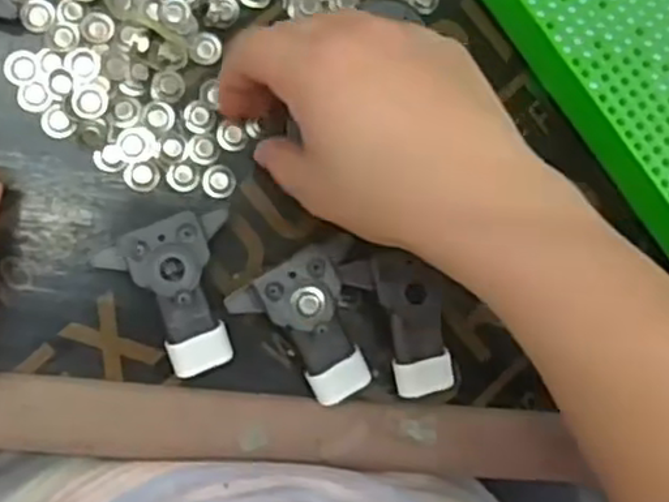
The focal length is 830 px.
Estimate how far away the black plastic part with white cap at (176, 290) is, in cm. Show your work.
Endpoints: (183, 210), (182, 380)
True size ~ 7.1 cm
Apparent size = sqrt((183 - 182)**2 + (380 - 210)**2) = 170 px
Depth = focal length * true size / apparent size = 830 * 7.1 / 170 = 34.7 cm
